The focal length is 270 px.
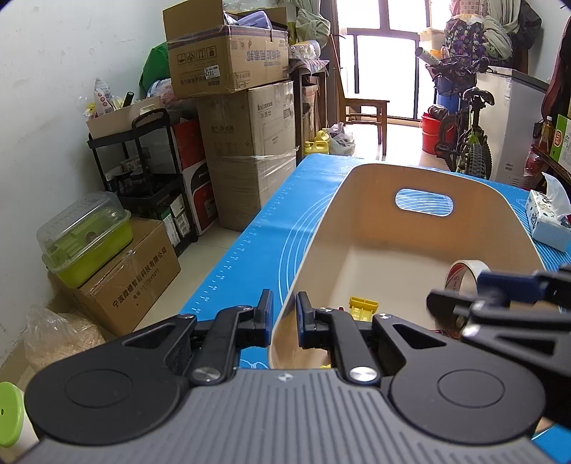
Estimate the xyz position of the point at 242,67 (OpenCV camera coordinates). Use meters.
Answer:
(-0.148, -0.537, 0.733)

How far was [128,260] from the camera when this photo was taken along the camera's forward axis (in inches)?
28.97

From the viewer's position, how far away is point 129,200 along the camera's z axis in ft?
2.852

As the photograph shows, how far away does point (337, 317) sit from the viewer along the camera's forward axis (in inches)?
3.81

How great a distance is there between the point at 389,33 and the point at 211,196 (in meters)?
2.707

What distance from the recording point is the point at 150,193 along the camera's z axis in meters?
0.885

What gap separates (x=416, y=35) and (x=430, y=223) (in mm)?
3056

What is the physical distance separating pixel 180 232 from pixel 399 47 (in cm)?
293.6

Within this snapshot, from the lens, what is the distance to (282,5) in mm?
1398

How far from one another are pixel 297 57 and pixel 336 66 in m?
0.755

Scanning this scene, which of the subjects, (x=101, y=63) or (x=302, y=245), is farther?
(x=101, y=63)

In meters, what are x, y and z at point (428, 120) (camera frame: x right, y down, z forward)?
(1.111, -0.893, 1.768)

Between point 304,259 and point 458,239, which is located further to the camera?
point 458,239

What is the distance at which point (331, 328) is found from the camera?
9.1cm

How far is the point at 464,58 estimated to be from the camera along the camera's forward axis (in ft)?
3.207

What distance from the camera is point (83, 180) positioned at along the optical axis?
2.780 ft

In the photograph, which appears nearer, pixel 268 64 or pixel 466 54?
pixel 268 64

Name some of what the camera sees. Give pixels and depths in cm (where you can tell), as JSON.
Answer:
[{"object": "yellow block", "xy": [362, 308], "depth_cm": 24.2}, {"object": "bicycle", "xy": [468, 135], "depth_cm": 86.0}, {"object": "green container", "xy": [85, 243], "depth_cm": 64.7}, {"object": "cream bin", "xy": [367, 199], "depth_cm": 33.2}, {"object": "tissue box", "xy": [548, 221]}, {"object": "blue mat", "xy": [271, 228], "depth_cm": 41.6}]
